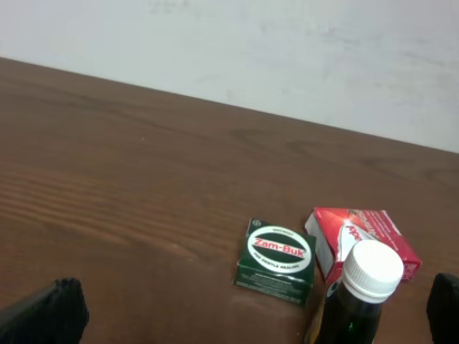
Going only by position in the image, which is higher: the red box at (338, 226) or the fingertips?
The red box at (338, 226)
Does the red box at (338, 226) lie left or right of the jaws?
right
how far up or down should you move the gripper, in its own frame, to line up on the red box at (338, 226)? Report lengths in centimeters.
12.5 down
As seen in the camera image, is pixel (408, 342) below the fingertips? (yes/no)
Yes
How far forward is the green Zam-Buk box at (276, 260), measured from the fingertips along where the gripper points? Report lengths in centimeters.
16.2
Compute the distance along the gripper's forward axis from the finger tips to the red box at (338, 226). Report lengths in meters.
0.206
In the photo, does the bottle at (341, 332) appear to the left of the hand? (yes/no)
No
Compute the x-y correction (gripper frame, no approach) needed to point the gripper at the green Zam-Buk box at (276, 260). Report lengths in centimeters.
2.4 right, 12.8 down
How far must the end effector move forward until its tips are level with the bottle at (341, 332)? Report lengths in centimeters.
7.2
